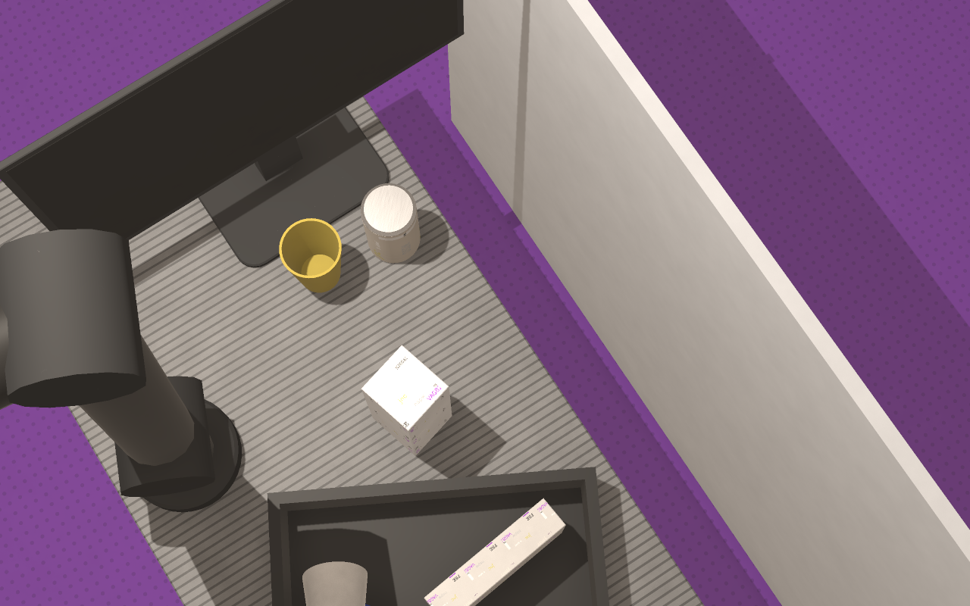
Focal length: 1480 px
Need depth of the box at x=408, y=400 from the camera. Use m. Answer: 1.62
Give me the depth of the can at x=391, y=223. Use m. Answer: 1.73
i need the depth for the monitor at x=237, y=126
Use m. Answer: 1.65
What is the direct line distance between the point at x=266, y=542 and the box at x=408, y=400 in m? Answer: 0.29
